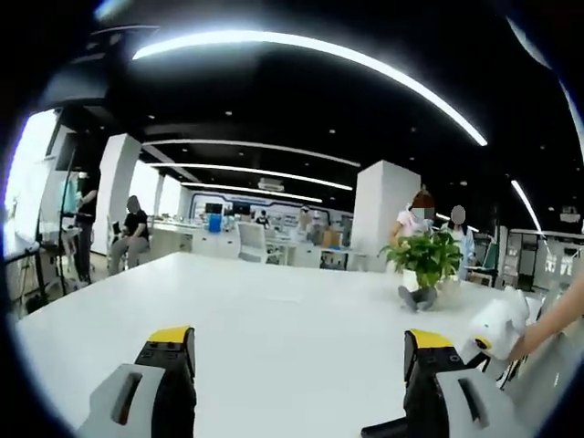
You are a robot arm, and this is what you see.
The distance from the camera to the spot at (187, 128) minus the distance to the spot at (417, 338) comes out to 256.1 centimeters.
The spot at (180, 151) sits 371.9 centimeters from the camera.
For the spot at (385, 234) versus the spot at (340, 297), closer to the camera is the spot at (340, 297).
